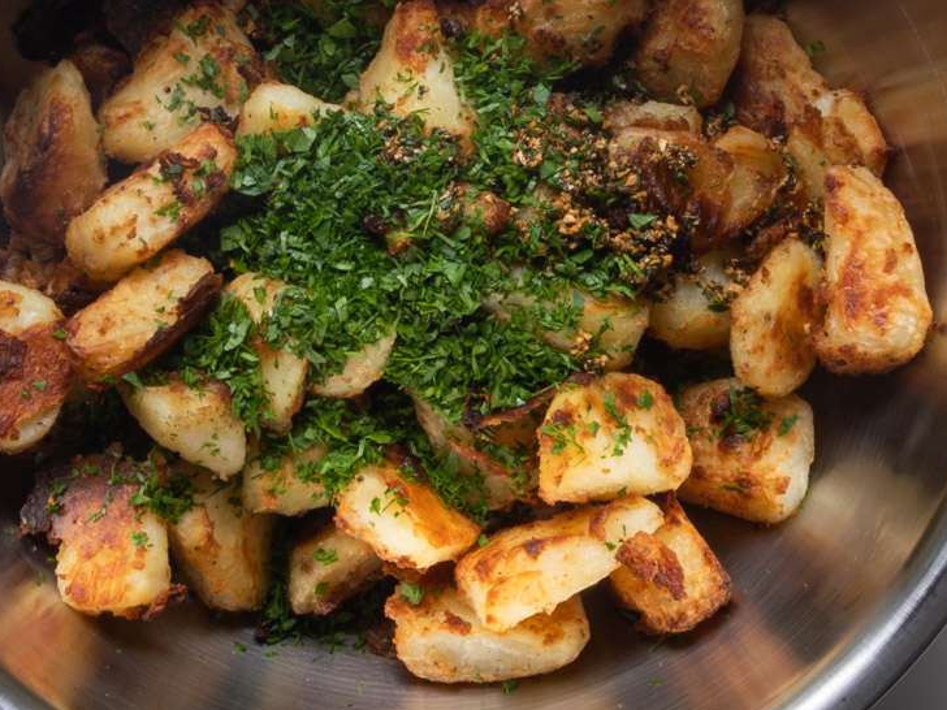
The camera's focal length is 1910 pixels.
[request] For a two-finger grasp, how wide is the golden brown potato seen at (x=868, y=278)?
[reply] 1.9 centimeters.
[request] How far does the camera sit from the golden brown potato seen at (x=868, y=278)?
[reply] 36.7 centimeters.
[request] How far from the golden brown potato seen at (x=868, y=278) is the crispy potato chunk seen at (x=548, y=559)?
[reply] 8.2 centimeters.
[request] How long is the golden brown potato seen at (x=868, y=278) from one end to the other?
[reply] 3.9 centimeters.
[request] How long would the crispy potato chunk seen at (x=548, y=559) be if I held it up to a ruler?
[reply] 4.0 centimeters.
